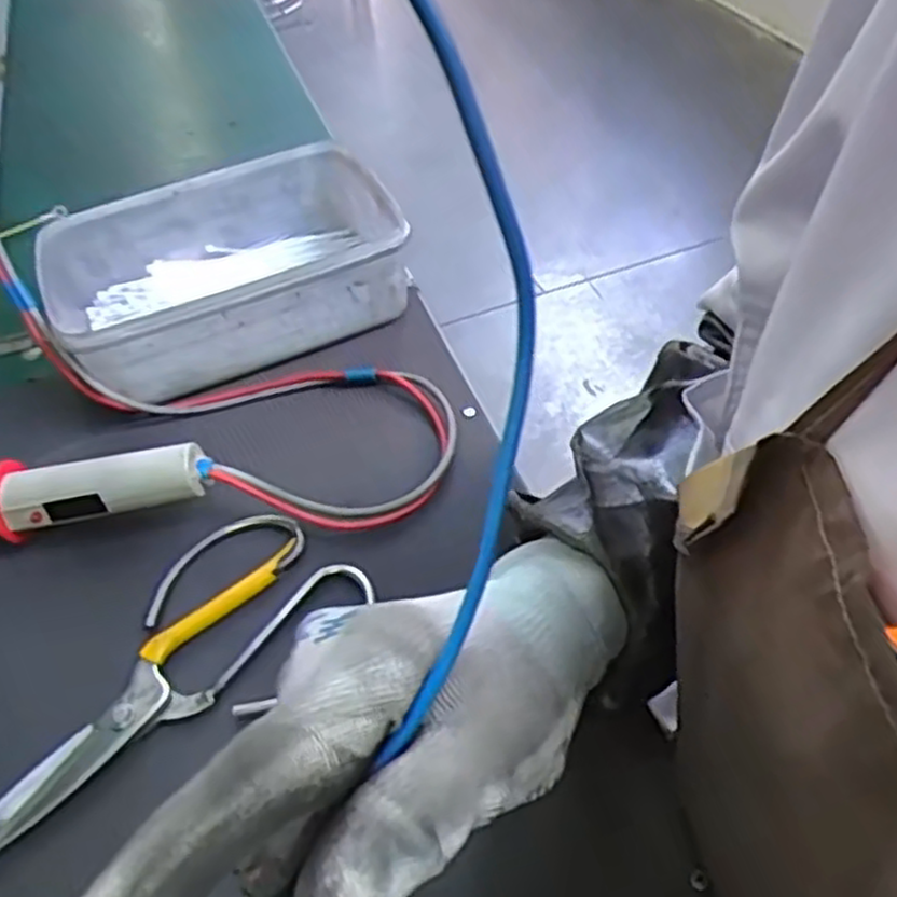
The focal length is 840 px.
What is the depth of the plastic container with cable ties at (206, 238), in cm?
56.9
